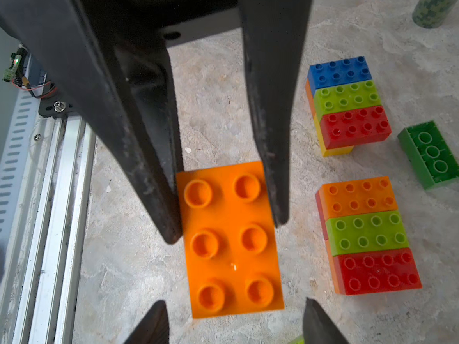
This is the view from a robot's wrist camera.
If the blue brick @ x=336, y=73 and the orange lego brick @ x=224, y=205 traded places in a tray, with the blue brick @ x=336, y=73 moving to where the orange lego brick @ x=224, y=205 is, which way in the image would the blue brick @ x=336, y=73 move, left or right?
left
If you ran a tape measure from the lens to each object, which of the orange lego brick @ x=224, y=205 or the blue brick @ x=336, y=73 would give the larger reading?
the blue brick
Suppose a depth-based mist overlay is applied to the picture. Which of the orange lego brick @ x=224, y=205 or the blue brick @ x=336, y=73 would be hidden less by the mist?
the orange lego brick
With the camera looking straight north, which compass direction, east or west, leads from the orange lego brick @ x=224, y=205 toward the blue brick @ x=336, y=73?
east
